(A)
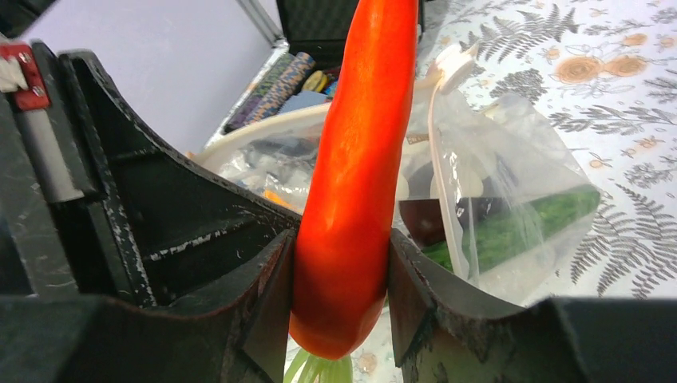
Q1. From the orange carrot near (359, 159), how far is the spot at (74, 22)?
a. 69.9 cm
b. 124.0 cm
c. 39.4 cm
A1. a. 69.9 cm

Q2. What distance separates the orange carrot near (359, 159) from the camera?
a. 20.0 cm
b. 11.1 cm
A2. b. 11.1 cm

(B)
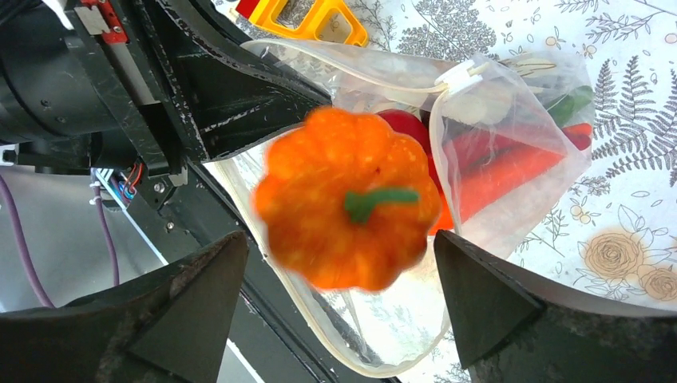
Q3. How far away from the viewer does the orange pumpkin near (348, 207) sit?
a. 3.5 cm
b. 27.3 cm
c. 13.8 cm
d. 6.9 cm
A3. c. 13.8 cm

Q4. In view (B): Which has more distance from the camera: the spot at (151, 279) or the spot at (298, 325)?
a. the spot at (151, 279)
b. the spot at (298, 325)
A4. b. the spot at (298, 325)

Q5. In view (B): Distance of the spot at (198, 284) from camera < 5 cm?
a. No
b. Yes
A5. a. No

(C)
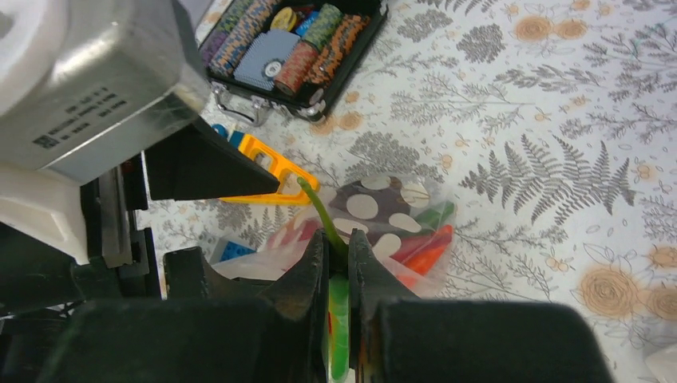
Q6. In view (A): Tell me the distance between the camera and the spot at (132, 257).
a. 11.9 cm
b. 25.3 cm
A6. a. 11.9 cm

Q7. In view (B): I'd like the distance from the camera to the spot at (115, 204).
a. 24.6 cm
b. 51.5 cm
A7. b. 51.5 cm

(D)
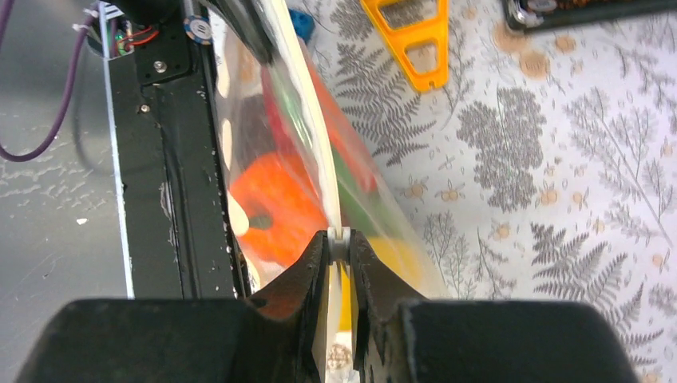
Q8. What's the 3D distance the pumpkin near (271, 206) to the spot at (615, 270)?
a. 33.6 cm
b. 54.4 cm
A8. a. 33.6 cm

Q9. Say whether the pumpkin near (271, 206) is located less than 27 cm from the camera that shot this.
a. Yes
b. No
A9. a. Yes

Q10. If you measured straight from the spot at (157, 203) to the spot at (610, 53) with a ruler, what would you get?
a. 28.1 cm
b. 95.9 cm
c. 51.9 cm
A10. c. 51.9 cm

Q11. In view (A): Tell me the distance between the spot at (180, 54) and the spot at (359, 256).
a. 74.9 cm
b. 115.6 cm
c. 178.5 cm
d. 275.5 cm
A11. a. 74.9 cm

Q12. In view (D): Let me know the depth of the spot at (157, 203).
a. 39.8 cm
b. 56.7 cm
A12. a. 39.8 cm

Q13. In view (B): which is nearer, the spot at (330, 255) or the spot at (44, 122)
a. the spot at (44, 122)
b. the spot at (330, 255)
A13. b. the spot at (330, 255)

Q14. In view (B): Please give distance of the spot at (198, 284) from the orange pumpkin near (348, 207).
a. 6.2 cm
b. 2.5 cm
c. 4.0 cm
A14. a. 6.2 cm

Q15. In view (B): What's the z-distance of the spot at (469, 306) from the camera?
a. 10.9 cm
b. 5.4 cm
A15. a. 10.9 cm

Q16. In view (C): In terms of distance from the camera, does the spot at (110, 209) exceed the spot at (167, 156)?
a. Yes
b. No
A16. b. No

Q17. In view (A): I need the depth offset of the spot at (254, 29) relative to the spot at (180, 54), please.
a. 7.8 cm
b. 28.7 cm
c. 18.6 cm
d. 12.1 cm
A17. d. 12.1 cm

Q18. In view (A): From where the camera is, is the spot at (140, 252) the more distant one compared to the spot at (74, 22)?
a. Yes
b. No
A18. b. No

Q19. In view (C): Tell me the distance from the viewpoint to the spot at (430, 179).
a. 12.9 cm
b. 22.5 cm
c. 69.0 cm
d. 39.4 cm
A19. d. 39.4 cm

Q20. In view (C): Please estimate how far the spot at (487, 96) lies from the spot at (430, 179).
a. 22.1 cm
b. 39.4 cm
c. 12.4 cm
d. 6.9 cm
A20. c. 12.4 cm

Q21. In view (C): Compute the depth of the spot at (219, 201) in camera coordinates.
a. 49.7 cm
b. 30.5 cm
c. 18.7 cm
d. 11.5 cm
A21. a. 49.7 cm

